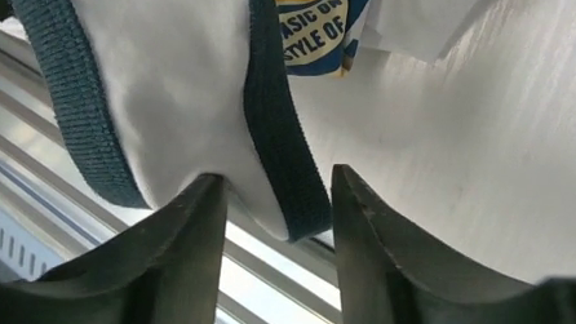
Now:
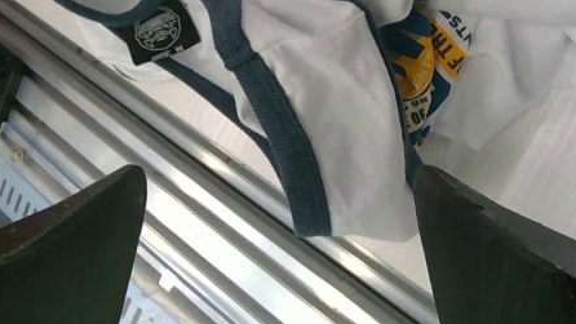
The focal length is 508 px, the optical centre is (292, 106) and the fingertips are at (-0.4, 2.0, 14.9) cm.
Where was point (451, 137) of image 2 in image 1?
[395, 51]
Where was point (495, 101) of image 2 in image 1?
out of view
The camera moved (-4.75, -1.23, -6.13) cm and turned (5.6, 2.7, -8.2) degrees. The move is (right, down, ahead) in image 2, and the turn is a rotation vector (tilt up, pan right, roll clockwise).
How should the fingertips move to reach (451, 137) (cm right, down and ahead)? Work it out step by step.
In image 1: (395, 51)
Lens distortion: small
With the camera's turn undone = (395, 51) rotated by (-5.6, -2.7, 8.2) degrees = (373, 114)
Parallax in x = 373 − 451 = -78 px
Pixels from centre = 373 − 292 = 81 px
Depth = (focal length × move right − pixels from centre × move ahead) ÷ parallax = (508 × (-4.75) − 81 × (-6.13)) ÷ (-78) = (-2413 − (-496.53)) ÷ (-78) = -1916.47 ÷ (-78) = 24.6 cm
Right of the camera = (x − centre x) × depth ÷ focal length = (451 − 292) × 24.6 ÷ 508 = 7.7 cm
Down from the camera = (y − centre y) × depth ÷ focal length = (137 − 106) × 24.6 ÷ 508 = 1.5 cm
Offset = (right, down, depth) − fingertips = (7.7, 1.5, 24.6) − (-0.4, 2.0, 14.9) = (8.1, -0.5, 9.7) cm
Is that point where the fingertips would close? no
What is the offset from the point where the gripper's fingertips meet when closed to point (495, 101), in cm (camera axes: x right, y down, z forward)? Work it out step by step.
In image 1: out of view, so can't triangulate
Depth ≈ 21.7 cm
Right of the camera = (x − centre x) × depth ÷ focal length = (495 − 292) × 21.7 ÷ 508 = 8.7 cm
Down from the camera = (y − centre y) × depth ÷ focal length = (101 − 106) × 21.7 ÷ 508 = -0.2 cm
Offset = (right, down, depth) − fingertips = (8.7, -0.2, 21.7) − (-0.4, 2.0, 14.9) = (9.1, -2.2, 6.8) cm
Is that point where the fingertips would close? no
